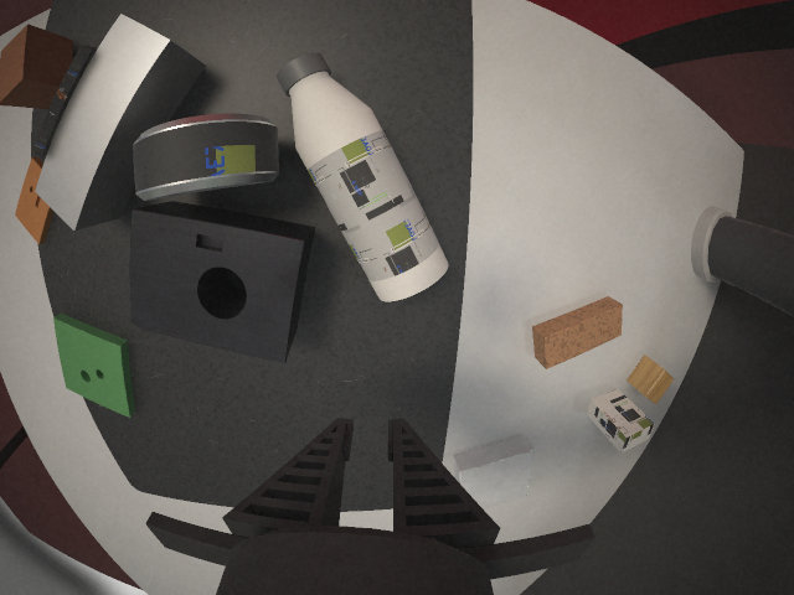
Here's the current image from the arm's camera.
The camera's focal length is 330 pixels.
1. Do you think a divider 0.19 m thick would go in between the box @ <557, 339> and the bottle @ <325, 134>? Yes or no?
No.
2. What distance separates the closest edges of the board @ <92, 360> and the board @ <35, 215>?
0.07 m.
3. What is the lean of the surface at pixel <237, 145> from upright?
45 deg.
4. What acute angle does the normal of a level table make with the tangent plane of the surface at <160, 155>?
83 deg.
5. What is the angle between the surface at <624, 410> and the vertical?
0 deg.
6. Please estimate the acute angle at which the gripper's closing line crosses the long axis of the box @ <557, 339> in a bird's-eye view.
16 deg.
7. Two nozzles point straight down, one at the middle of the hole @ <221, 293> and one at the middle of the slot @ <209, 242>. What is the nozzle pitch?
0.03 m.
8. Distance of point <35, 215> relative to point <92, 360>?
0.15 m.
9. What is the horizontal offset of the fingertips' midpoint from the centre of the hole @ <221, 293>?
0.09 m.
